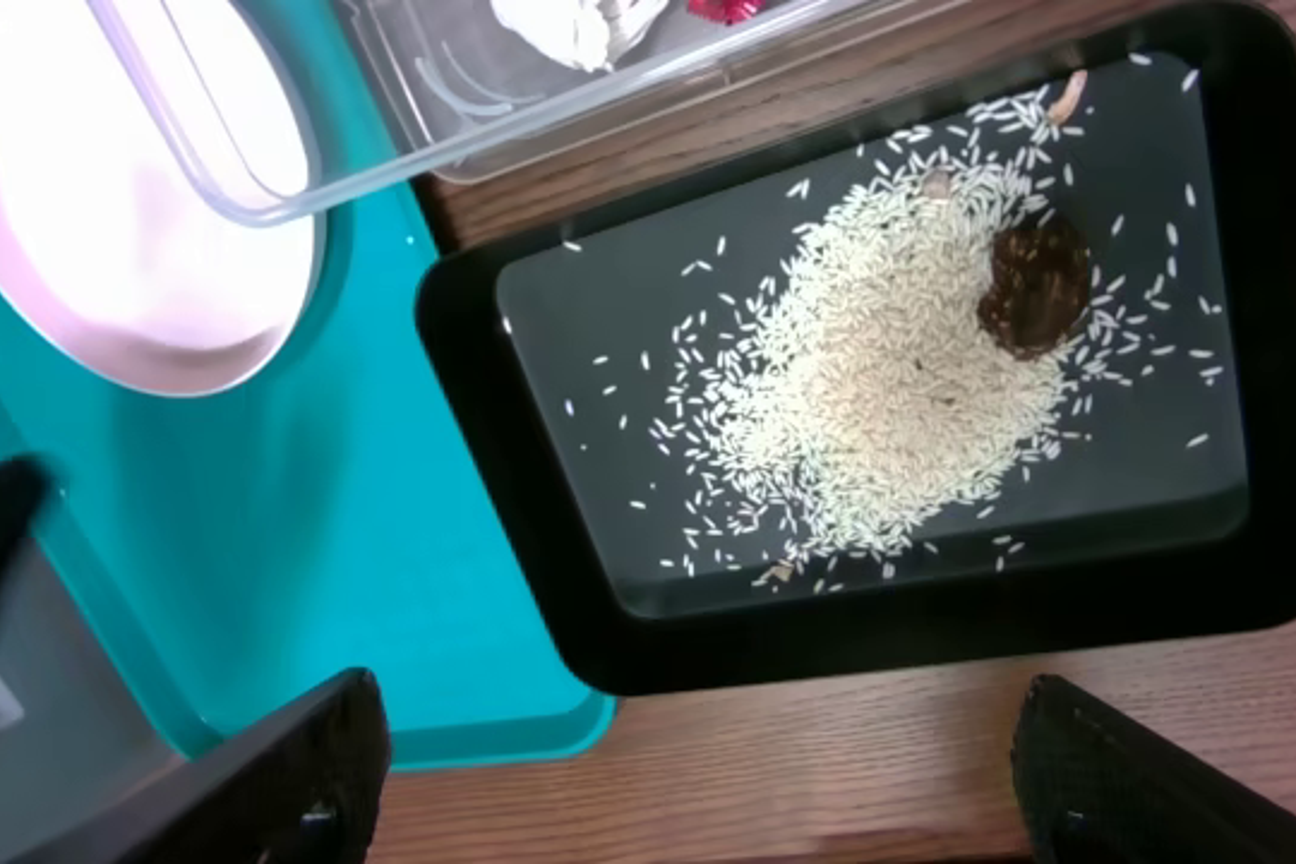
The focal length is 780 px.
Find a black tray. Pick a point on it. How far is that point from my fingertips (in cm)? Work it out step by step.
Where the fingertips would meet: at (694, 715), depth ≈ 9.5 cm
Black tray: at (1160, 526), depth ≈ 27.9 cm
Forward = object depth - fingertip depth = 27.9 - 9.5 = 18.4 cm
Right of the fingertips ≈ 16.8 cm
Down from the fingertips ≈ 0.0 cm
Total distance = sqrt(forward^2 + right^2 + down^2) = sqrt(18.4^2 + 16.8^2 + 0.0^2) = 24.9 cm
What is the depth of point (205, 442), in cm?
38.0
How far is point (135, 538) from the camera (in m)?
0.417
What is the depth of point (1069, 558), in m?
0.291
